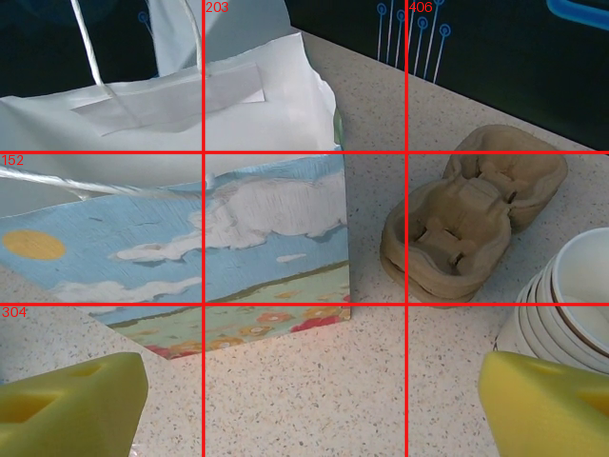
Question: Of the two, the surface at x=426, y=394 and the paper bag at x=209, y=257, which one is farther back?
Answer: the surface at x=426, y=394

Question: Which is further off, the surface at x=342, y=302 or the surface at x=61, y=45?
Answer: the surface at x=61, y=45

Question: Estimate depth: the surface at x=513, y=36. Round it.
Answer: 47 cm

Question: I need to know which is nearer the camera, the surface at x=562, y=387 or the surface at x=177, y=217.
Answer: the surface at x=562, y=387

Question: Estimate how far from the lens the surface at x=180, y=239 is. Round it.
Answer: 22 cm

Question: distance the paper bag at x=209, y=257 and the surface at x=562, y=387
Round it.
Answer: 21 cm

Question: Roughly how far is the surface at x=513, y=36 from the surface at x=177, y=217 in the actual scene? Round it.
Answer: 49 cm

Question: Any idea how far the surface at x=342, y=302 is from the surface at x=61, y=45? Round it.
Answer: 60 cm

